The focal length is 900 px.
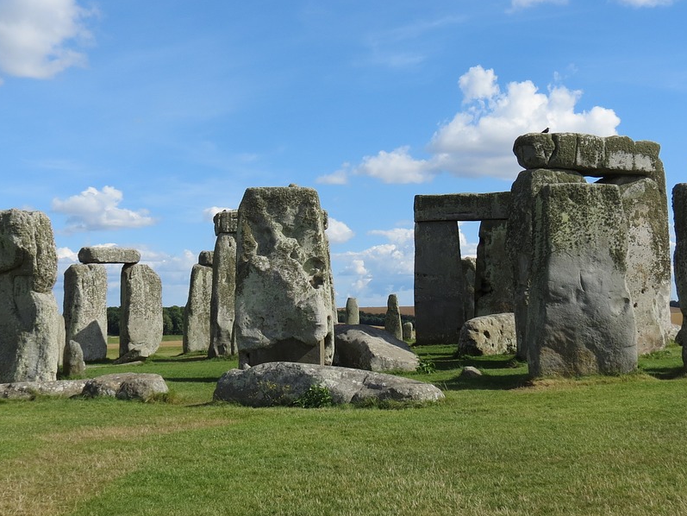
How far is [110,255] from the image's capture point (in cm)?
2526

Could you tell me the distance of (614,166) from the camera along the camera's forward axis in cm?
1785

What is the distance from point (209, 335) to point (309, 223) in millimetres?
10854

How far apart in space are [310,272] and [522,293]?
415 cm

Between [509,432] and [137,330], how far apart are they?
1708cm

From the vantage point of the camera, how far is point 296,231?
1523cm

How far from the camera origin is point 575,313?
486 inches

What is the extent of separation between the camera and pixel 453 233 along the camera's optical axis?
25026 millimetres

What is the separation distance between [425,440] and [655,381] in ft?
16.6

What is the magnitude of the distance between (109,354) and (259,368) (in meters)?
17.5

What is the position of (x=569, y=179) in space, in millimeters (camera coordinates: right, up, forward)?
(4340, 1498, 17062)

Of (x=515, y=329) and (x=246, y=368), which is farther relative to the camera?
(x=515, y=329)

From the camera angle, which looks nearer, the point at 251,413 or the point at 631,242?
the point at 251,413

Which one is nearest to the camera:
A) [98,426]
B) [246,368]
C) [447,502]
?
[447,502]

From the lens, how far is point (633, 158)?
713 inches

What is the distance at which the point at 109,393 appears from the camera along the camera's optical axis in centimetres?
1237

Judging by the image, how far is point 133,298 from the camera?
81.5 ft

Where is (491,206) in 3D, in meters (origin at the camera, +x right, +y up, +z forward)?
(4.13, 1.43, 24.84)

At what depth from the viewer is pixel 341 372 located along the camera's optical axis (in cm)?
1133

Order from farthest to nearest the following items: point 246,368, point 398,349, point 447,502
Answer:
point 398,349 → point 246,368 → point 447,502

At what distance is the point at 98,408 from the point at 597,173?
36.9 feet

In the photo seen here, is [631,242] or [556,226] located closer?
[556,226]

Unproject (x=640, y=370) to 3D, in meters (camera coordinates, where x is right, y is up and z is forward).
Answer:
(4.25, -1.61, 12.72)
